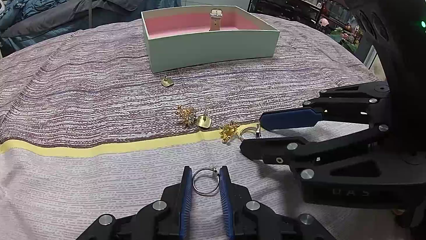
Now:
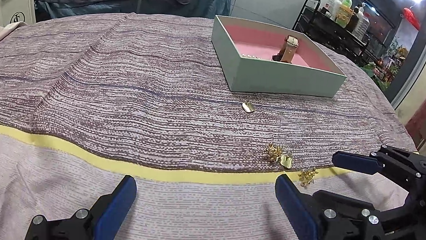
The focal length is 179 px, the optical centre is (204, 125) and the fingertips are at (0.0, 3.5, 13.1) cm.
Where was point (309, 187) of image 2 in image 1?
[232, 143]
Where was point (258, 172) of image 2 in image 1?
[170, 136]
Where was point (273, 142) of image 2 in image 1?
[190, 106]
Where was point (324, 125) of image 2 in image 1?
[257, 81]
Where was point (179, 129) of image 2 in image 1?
[102, 114]
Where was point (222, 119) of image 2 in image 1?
[140, 97]
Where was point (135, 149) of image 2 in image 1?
[67, 136]
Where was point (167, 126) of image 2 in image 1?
[93, 114]
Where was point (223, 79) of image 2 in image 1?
[147, 65]
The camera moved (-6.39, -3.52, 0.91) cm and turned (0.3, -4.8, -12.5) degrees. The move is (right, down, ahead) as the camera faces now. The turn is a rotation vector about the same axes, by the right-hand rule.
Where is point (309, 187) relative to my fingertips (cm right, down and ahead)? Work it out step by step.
Match in image 1: (232, 143)
Lens distortion: too large to triangulate
Estimated depth ≈ 13.8 cm
Right of the camera ≈ 9.7 cm
Down from the camera ≈ 5.7 cm
From the fingertips = (right, down, depth) − fingertips = (9.7, 5.7, 13.8) − (0.0, 3.5, 13.1) = (9.7, 2.2, 0.7) cm
Would the fingertips close on that exact spot? no
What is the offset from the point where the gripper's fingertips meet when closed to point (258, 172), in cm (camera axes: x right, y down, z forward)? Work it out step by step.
Match in image 1: (170, 136)
Lens distortion: small
Corrected for the turn = (170, 136) rotated by (-0.3, 4.8, 12.5) degrees = (184, 131)
Shift in x = 184 − 258 = -74 px
Pixels from centre = 184 − 204 = -20 px
Depth = (focal length × move right − pixels from centre × move ahead) ÷ shift = (179 × (-6.39) − (-20) × 0.91) ÷ (-74) = (-1143.81 − (-18.2)) ÷ (-74) = -1125.61 ÷ (-74) = 15.2 cm
Right of the camera ≈ 4.8 cm
Down from the camera ≈ 4.2 cm
From the fingertips = (right, down, depth) − fingertips = (4.8, 4.2, 15.2) − (0.0, 3.5, 13.1) = (4.8, 0.7, 2.1) cm
Would the fingertips close on that exact spot? no
